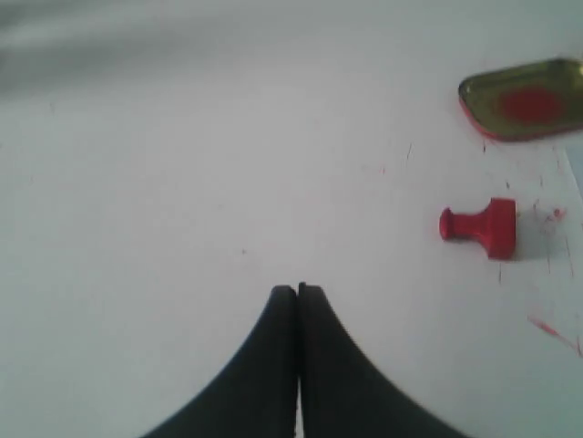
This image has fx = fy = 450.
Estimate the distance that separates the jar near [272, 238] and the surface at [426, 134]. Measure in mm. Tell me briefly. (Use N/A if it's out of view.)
N/A
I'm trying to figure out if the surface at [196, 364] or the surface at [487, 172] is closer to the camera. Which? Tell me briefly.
The surface at [196, 364] is the nearer one.
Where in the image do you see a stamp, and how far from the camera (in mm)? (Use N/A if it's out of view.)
[484, 226], 342 mm
